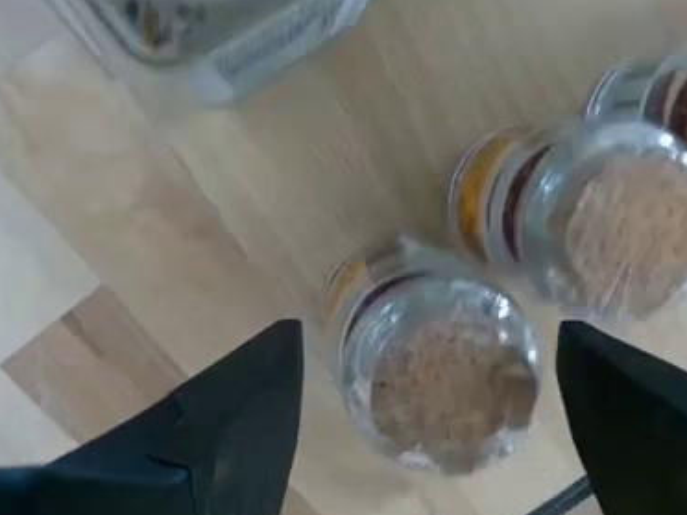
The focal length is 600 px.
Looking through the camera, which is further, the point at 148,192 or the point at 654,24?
the point at 148,192

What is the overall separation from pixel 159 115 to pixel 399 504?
0.526 ft

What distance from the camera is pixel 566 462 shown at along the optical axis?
0.177m

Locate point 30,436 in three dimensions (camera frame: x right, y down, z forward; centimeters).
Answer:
(-10.4, 6.0, 20.5)

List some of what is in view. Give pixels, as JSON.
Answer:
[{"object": "clear-lidded jar", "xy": [440, 371]}]

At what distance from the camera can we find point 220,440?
6.7cm

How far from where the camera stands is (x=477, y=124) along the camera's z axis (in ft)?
0.511

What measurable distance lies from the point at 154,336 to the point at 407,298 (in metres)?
0.123

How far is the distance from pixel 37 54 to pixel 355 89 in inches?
4.03

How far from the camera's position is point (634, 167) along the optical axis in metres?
0.104

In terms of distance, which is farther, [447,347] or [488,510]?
[488,510]

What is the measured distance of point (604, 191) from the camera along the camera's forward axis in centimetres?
10.4

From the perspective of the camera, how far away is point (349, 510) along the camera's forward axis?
22.1cm

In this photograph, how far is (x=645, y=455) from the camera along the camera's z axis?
7.5cm

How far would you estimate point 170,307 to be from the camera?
0.661 ft

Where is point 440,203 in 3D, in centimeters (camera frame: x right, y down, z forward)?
(2.6, -1.4, 15.9)

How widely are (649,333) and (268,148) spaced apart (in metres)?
0.121

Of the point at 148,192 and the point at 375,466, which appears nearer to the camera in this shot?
the point at 148,192
